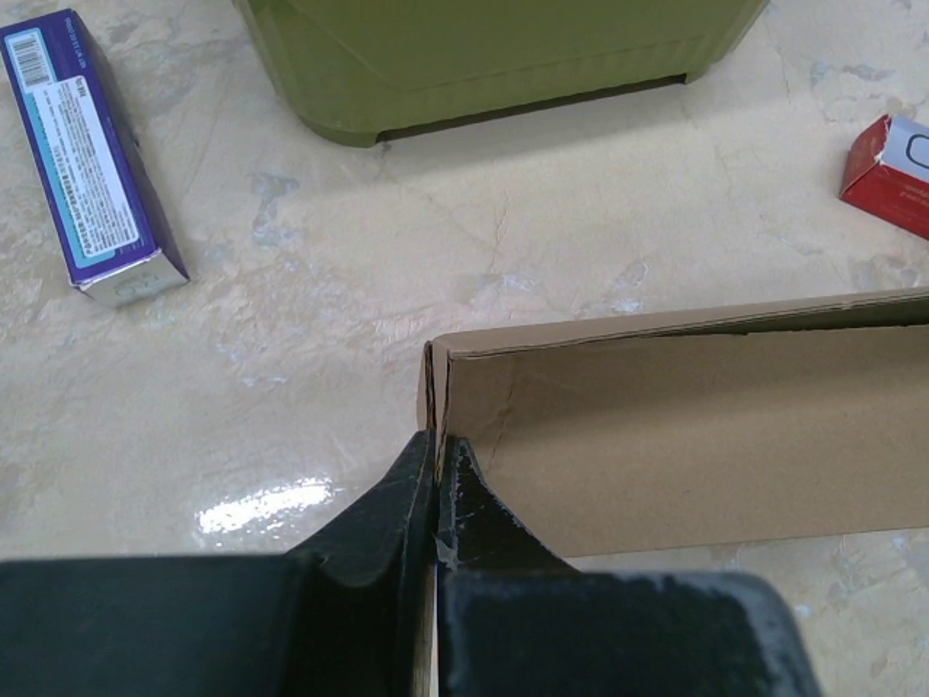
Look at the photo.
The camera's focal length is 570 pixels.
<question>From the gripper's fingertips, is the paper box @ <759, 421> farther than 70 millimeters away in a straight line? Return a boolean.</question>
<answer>true</answer>
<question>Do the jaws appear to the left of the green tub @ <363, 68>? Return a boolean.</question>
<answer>false</answer>
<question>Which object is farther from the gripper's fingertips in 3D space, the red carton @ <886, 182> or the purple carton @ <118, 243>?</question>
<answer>the red carton</answer>
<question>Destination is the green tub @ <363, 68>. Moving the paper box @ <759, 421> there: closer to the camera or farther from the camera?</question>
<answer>farther</answer>
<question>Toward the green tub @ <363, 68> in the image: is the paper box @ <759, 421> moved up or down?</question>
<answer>up</answer>
